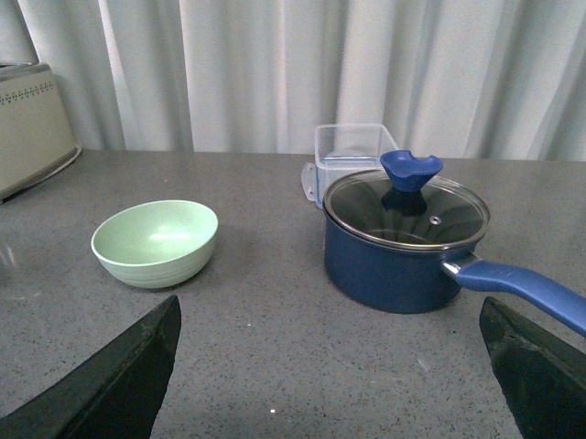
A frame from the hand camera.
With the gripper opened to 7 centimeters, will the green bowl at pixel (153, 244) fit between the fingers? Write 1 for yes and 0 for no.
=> 0
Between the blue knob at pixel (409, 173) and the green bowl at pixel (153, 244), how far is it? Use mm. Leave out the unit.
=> 316
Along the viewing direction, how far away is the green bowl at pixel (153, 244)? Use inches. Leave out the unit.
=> 18.0
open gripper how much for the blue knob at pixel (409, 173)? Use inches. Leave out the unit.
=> 2.0
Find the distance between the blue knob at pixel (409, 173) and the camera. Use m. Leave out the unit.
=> 0.353
